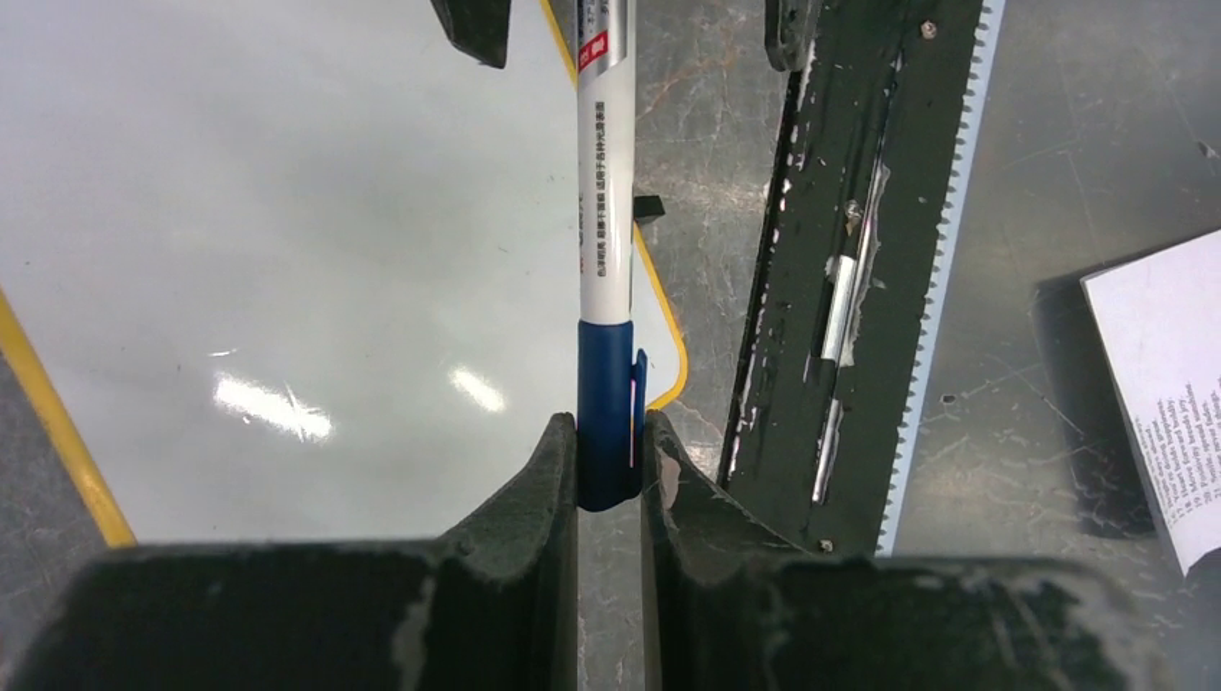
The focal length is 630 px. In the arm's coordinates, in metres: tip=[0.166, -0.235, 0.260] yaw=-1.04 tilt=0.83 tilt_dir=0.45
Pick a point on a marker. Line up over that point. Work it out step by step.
Marker: pixel (608, 464)
Going straight down, the gripper lands at: (612, 425)
Error right in the image ≈ -0.002 m
Error up in the image ≈ -0.003 m
Image right, in the arm's axes = (cos(yaw), sin(yaw)) = (cos(-1.04), sin(-1.04)) = (0.506, -0.862)
Image up, in the arm's axes = (-sin(yaw), cos(yaw)) = (0.862, 0.506)
Move = error right × image right + error up × image up = -0.002 × (0.506, -0.862) + (-0.003) × (0.862, 0.506) = (-0.004, 0.000) m
Target = tip + move = (0.166, -0.235) + (-0.004, 0.000) = (0.162, -0.235) m
Length of the move = √((-0.004)² + 0.000²) = 0.004 m
Lined up already (within 0.02 m)? 0.004 < 0.02, so yes
